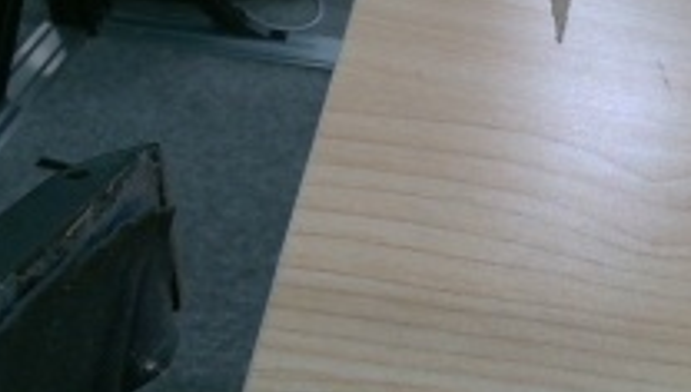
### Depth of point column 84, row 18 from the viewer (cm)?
128 cm.

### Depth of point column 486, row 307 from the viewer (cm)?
15 cm.

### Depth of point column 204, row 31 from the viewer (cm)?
131 cm.

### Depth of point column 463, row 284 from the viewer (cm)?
15 cm.

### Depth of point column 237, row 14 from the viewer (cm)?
129 cm.

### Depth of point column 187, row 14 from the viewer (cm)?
134 cm.

